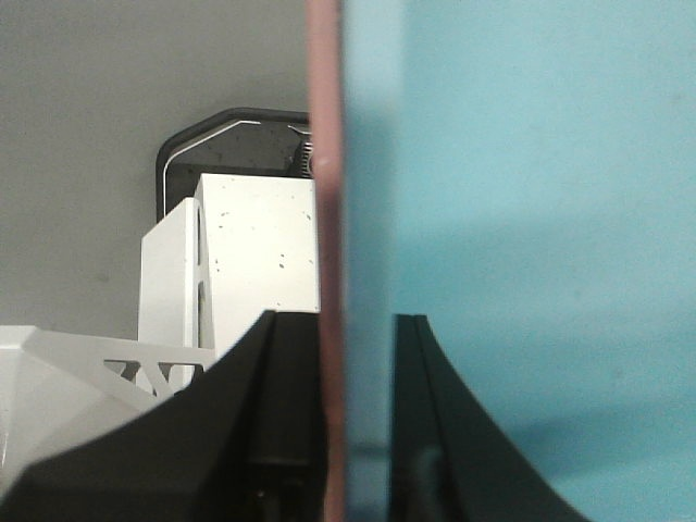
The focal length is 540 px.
Q1. If I'm looking through this camera, how far away is the blue box seen at (x=522, y=219)?
A1. I'd estimate 15.9 cm.

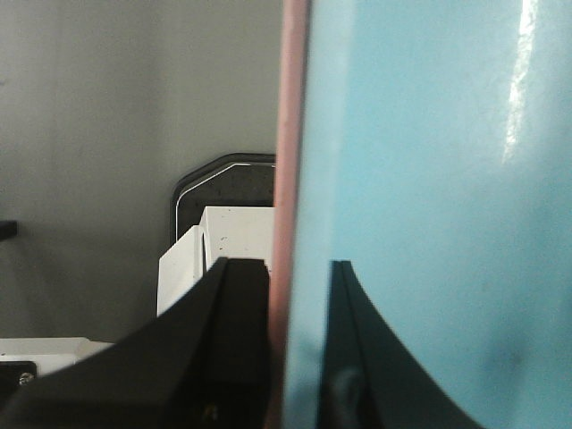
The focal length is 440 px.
Q2. If I'm looking through this camera, how far away is pixel (x=494, y=298)?
A2. I'd estimate 21.0 cm.

